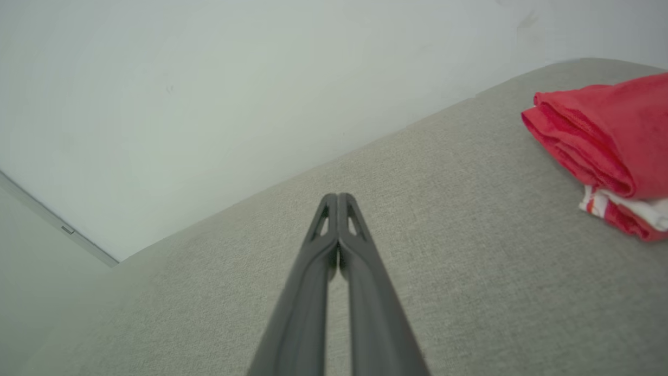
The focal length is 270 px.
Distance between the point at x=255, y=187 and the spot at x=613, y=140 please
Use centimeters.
About 71.2 centimetres
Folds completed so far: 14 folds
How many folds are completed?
14 folds have been completed so far.
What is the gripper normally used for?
Grasping and holding objects
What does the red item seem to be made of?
It seems to be made of soft fabric.
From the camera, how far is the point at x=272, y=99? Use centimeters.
About 61.8 centimetres
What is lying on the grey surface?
A crumpled red and white cloth
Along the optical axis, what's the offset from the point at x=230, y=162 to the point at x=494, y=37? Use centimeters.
About -18.5 centimetres
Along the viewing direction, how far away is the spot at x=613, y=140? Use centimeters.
About 17.2 centimetres
